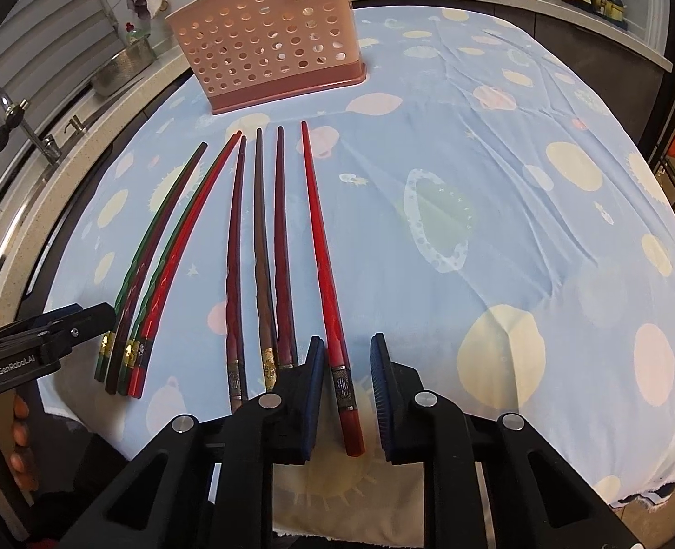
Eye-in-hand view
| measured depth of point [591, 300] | 10.5 cm. |
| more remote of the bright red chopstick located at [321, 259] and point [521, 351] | The bright red chopstick located at [321, 259]. |
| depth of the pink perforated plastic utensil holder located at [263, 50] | 21.2 cm. |
